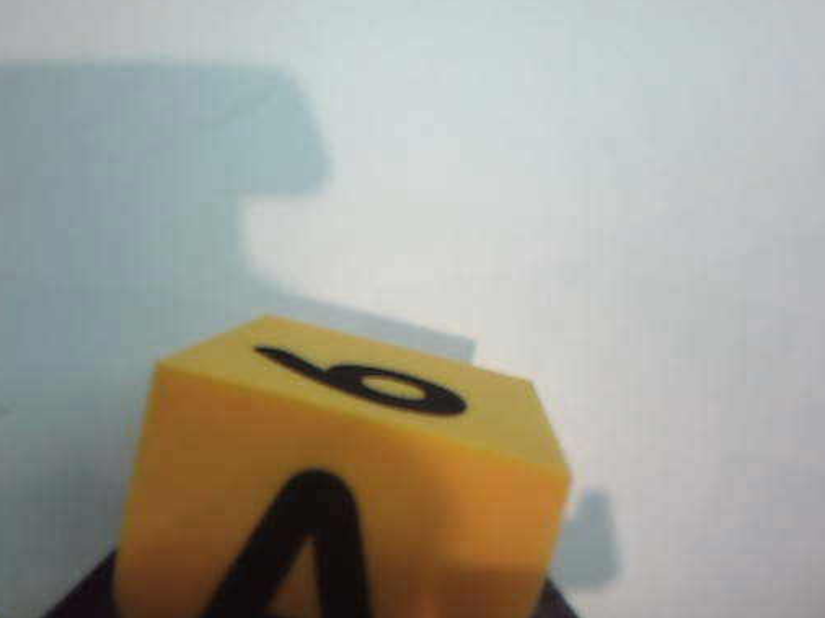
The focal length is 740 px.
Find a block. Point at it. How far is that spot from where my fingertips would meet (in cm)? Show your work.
Where the fingertips would meet: at (323, 566), depth ~ 9.5 cm
Block: at (346, 496), depth ~ 8.4 cm
Forward = object depth - fingertip depth = 8.4 - 9.5 = -1.1 cm
Right of the fingertips ~ 0.4 cm
Down from the fingertips ~ -1.2 cm
Straight-line distance = sqrt(forward**2 + right**2 + down**2) = sqrt((-1.1)**2 + 0.4**2 + (-1.2)**2) = 1.7 cm
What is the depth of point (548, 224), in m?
0.164
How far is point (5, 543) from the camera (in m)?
0.152
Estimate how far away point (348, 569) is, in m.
0.085
